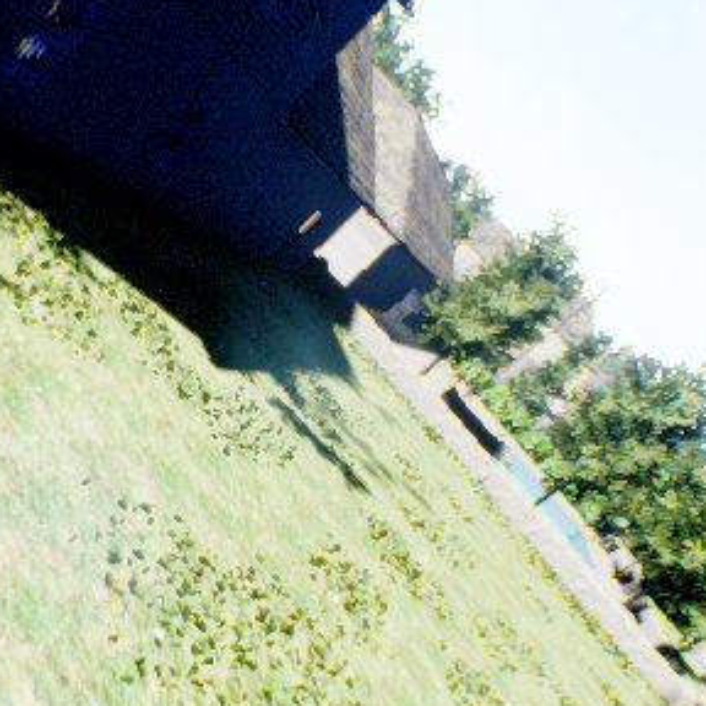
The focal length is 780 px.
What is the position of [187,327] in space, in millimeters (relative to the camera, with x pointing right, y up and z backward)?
(-2945, 422, -13575)

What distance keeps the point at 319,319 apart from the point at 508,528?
9.46 metres

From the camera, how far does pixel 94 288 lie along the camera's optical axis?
11.2 meters

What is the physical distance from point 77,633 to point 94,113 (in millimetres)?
10758

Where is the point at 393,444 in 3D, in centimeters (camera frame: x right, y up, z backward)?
(94, -253, -2126)

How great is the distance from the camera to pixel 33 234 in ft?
35.0

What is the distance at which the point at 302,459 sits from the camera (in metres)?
13.6

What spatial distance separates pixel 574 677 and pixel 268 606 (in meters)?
13.0

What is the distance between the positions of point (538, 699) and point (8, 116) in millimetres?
13863

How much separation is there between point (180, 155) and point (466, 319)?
15.6 meters

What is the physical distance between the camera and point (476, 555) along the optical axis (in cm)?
1980

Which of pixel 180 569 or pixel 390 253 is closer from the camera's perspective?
pixel 180 569

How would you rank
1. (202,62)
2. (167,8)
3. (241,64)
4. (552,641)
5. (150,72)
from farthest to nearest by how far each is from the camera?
1. (552,641)
2. (241,64)
3. (202,62)
4. (150,72)
5. (167,8)

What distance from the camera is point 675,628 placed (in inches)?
2199

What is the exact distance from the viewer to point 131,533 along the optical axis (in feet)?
23.5

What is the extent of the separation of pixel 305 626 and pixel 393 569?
15.1ft

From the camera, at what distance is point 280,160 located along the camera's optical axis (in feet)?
68.4

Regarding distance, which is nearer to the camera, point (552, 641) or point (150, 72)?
point (150, 72)

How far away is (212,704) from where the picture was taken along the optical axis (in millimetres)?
6232

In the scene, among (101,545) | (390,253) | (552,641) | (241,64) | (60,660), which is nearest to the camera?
(60,660)

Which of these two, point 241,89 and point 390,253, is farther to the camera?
point 390,253

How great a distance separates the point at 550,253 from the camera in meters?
30.7

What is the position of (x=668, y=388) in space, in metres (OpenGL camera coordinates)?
(10.46, -1.45, -29.44)
